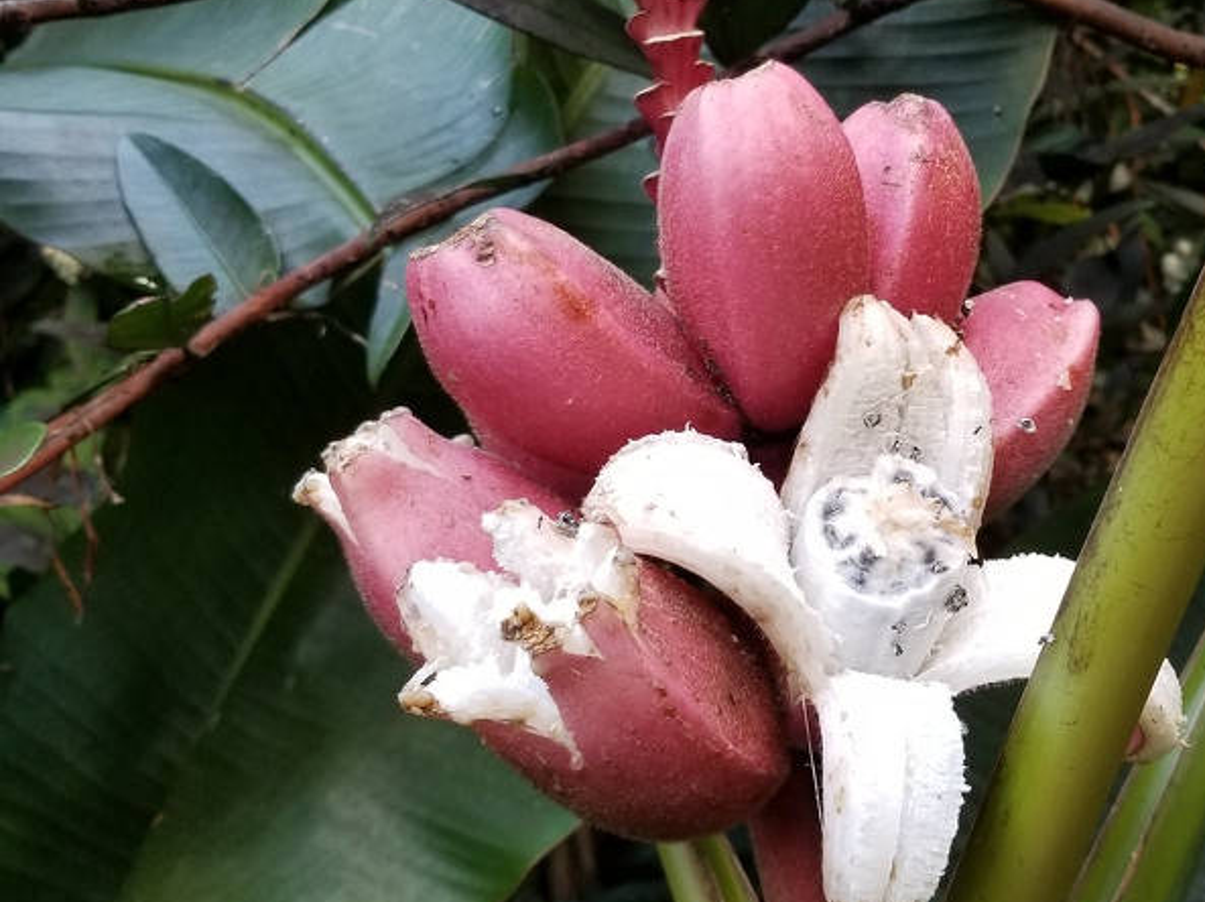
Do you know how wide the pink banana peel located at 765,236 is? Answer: 3.6 centimeters
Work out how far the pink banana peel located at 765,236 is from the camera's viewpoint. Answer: 37.1 centimeters
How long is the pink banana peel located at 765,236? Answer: 6.4 centimeters
